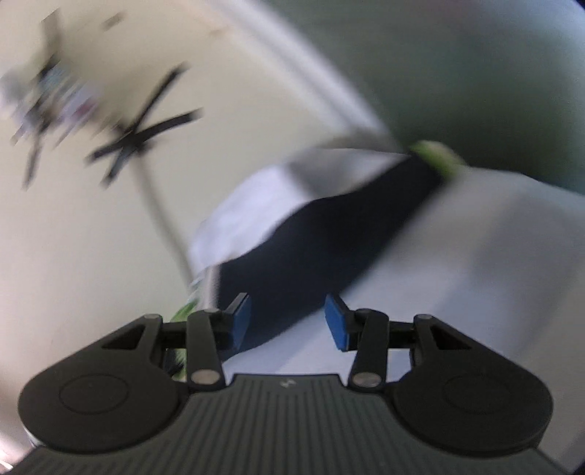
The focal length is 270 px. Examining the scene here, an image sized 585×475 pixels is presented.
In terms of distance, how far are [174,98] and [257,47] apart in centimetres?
16.4

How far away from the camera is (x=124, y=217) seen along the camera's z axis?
393mm

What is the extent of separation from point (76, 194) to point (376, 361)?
1.658 feet

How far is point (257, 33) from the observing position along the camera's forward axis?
361mm

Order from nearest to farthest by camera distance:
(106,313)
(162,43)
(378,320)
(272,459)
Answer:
(272,459) < (378,320) < (162,43) < (106,313)

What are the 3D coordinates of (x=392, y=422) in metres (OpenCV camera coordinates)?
(0.020, 0.036, 0.043)

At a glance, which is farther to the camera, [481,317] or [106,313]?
[106,313]

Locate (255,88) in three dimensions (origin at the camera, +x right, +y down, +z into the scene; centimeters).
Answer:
(-5.8, -25.4, 39.4)

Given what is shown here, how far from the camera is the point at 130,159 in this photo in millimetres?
369

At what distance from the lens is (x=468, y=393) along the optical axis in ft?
0.150

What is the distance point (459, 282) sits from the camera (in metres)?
0.192

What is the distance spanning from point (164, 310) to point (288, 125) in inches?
15.41

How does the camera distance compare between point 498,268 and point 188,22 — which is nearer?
point 498,268

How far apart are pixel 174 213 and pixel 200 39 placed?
0.303 m

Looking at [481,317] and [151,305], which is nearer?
[481,317]

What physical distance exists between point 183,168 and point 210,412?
0.411m

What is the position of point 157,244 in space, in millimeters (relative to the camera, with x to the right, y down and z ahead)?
(-223, 2, 416)

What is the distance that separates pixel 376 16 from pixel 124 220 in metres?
0.483

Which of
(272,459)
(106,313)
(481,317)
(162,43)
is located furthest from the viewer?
(106,313)

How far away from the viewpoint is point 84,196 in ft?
1.197

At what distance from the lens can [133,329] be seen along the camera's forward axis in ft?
0.254

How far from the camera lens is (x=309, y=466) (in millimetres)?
34

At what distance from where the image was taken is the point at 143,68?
1.090ft
